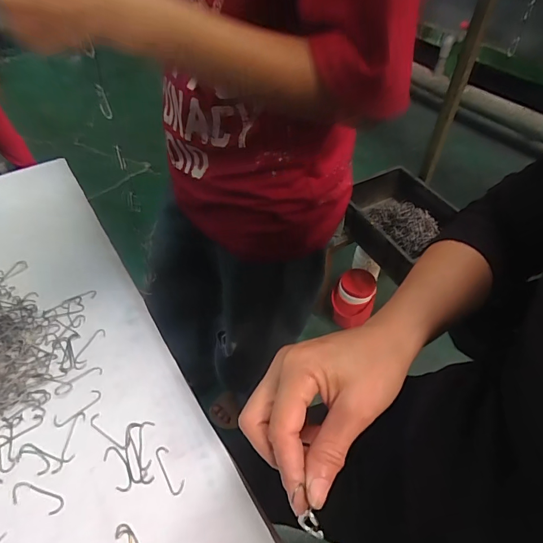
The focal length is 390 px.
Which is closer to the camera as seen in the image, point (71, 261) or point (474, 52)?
point (71, 261)

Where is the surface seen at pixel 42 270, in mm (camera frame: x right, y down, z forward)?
(-277, -1, 476)

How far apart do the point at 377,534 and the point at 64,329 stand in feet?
1.17

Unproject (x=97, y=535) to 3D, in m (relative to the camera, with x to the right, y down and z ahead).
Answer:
(-0.133, 0.202, 0.300)

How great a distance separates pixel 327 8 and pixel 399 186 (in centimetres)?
97.3

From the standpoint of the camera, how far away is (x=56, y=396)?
0.37 m

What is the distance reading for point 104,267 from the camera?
478 millimetres

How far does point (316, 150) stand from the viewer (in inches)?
18.21

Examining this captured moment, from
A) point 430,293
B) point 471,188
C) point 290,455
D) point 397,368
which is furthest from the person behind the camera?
point 471,188

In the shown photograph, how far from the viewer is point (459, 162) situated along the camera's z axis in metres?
1.95

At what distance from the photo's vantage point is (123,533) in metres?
0.30

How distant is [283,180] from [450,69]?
2325 mm

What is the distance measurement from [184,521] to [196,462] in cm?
4.3

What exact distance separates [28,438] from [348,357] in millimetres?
300

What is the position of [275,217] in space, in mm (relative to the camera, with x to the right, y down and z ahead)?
(5, -69, 505)

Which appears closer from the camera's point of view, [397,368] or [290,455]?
[290,455]

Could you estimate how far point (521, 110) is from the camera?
1.91 metres

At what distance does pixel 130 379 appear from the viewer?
15.14 inches

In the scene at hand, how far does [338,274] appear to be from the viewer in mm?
1511

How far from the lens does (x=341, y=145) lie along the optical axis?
47.6 cm

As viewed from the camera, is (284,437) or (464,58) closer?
(284,437)

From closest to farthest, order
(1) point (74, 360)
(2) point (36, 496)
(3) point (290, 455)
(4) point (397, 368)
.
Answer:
(3) point (290, 455) → (4) point (397, 368) → (2) point (36, 496) → (1) point (74, 360)

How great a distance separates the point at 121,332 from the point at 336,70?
33.4 centimetres
